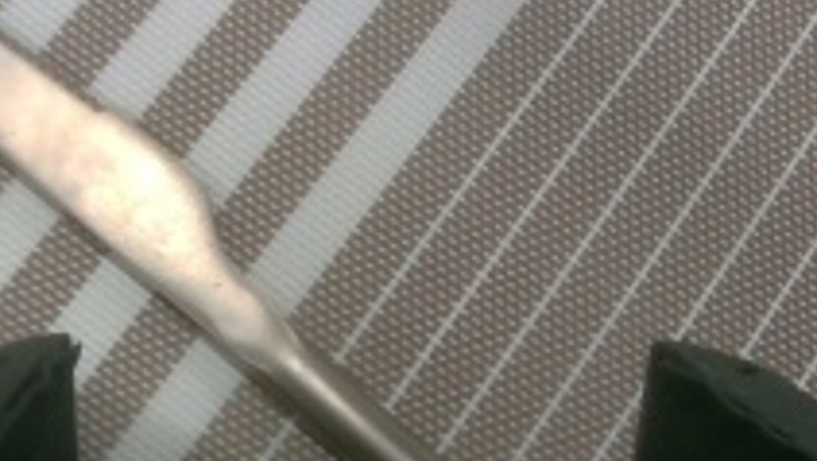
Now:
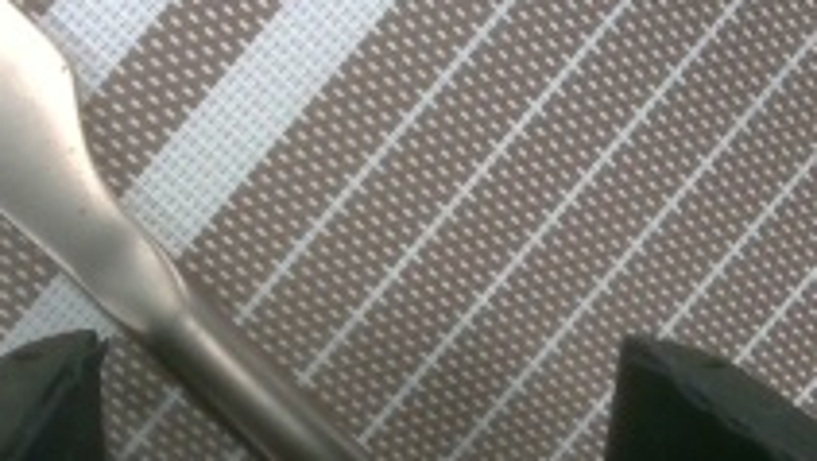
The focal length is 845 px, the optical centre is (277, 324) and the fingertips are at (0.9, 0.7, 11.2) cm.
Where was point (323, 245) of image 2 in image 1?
[392, 305]
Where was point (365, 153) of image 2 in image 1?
[417, 237]
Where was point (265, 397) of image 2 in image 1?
[359, 421]
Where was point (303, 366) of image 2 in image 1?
[386, 398]
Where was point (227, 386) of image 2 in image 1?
[329, 414]
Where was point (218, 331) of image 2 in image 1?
[320, 370]
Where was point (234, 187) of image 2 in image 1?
[324, 267]
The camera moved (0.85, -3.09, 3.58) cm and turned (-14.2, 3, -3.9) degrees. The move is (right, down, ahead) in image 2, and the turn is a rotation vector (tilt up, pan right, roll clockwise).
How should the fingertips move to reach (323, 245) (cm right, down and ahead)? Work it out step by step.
In image 1: (392, 305)
Lens distortion: small
With the camera's turn undone = (392, 305) rotated by (14.2, -3, 3.9) degrees = (359, 97)
Parallax in y = 97 - 245 = -148 px
Pixels from centre = 97 - 324 = -227 px
Depth = (focal length * move down - pixels from centre * move ahead) / parallax = (845 * (-3.09) - (-227) * 3.58) / (-148) = (-2611.05 - (-812.66)) / (-148) = -1798.39 / (-148) = 12.2 cm
Right of the camera = (x - centre x) * depth / focal length = (323 - 277) * 12.2 / 845 = 0.7 cm
Down from the camera = (y - centre y) * depth / focal length = (245 - 324) * 12.2 / 845 = -1.1 cm
From the fingertips = (right, down, depth) - fingertips = (0.7, -1.1, 12.2) - (0.9, 0.7, 11.2) = (-0.2, -1.8, 1.0) cm
Between the fingers? maybe
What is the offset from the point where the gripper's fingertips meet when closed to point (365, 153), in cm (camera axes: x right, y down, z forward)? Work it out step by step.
In image 1: (417, 237)
Lens distortion: small
With the camera's turn undone = (417, 237) rotated by (14.2, -3, 3.9) degrees = (392, 26)
Parallax in y = 26 - 153 = -127 px
Pixels from centre = 26 - 324 = -298 px
Depth = (focal length * move down - pixels from centre * move ahead) / parallax = (845 * (-3.09) - (-298) * 3.58) / (-127) = (-2611.05 - (-1066.84)) / (-127) = -1544.21 / (-127) = 12.2 cm
Right of the camera = (x - centre x) * depth / focal length = (365 - 277) * 12.2 / 845 = 1.3 cm
Down from the camera = (y - centre y) * depth / focal length = (153 - 324) * 12.2 / 845 = -2.5 cm
From the fingertips = (right, down, depth) - fingertips = (1.3, -2.5, 12.2) - (0.9, 0.7, 11.2) = (0.4, -3.2, 1.0) cm
Between the fingers? no
